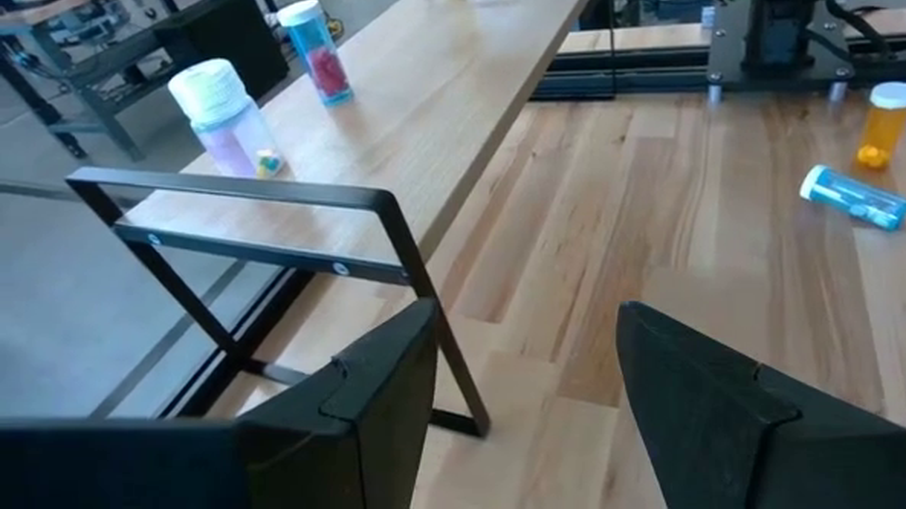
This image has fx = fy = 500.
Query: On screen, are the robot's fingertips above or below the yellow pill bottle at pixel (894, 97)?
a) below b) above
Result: a
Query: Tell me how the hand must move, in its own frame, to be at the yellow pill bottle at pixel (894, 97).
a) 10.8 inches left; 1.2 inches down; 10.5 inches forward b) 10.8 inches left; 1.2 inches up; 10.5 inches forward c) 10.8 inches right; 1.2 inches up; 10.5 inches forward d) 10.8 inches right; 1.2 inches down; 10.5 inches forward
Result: c
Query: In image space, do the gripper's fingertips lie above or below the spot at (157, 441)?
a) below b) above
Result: b
